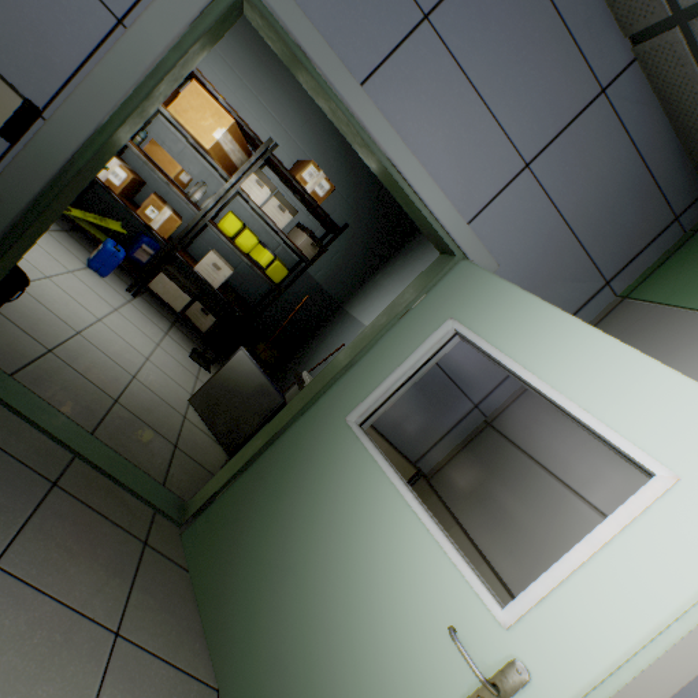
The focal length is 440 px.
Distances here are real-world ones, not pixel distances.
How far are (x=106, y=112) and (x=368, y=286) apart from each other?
13.9ft

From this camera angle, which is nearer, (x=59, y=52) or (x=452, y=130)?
(x=59, y=52)

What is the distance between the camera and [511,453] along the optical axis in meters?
2.26

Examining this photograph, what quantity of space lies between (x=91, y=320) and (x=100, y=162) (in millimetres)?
1902

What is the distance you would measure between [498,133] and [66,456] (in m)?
2.61

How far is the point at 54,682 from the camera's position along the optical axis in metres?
1.26

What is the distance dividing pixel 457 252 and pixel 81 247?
425cm

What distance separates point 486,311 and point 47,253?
149 inches

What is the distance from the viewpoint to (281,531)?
6.28 ft

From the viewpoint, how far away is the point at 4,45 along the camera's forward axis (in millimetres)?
1629

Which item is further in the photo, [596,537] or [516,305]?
[516,305]

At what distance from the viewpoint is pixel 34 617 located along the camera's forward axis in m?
1.36

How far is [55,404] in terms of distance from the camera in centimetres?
226

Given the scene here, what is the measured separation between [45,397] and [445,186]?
234cm

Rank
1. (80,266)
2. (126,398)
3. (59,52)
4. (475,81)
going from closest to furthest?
(59,52) < (475,81) < (126,398) < (80,266)

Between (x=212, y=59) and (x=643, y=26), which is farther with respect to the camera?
(x=212, y=59)

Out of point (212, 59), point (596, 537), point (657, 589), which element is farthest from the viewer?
point (212, 59)

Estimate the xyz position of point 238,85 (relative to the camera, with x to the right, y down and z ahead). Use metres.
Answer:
(-1.30, -3.07, 5.11)

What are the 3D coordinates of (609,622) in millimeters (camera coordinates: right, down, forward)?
(710, 751, 1241)

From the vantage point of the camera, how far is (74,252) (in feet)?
14.2

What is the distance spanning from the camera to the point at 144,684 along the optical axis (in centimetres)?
149

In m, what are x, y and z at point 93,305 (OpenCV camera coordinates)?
(-2.23, -0.37, 3.67)

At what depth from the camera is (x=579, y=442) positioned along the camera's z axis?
2.04 metres
